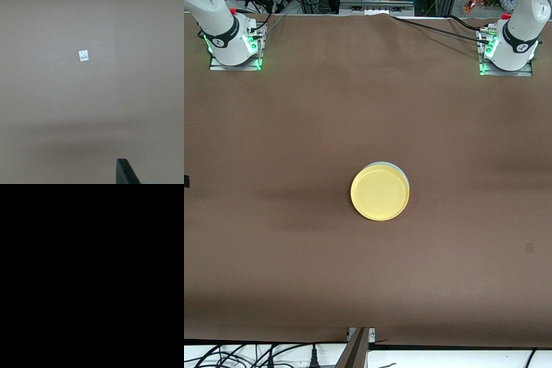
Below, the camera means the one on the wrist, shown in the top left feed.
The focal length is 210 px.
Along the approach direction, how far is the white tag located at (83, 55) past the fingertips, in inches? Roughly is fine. 17 inches along the approach axis.
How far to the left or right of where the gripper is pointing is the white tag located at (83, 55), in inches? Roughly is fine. It comes to 2 inches right.
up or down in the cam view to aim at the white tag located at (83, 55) Shift up.
